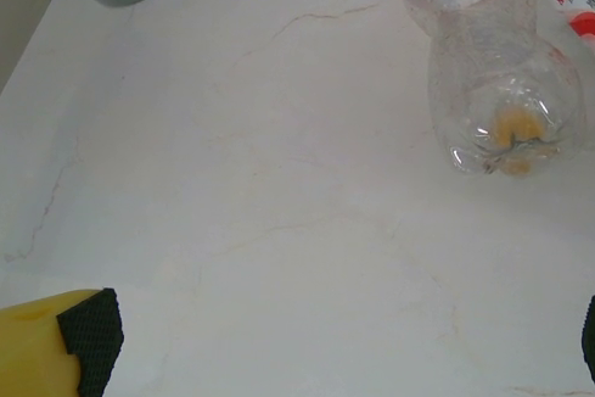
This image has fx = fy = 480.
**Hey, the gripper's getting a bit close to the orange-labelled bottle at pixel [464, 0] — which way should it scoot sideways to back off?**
left

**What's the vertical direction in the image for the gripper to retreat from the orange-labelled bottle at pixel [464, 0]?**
down

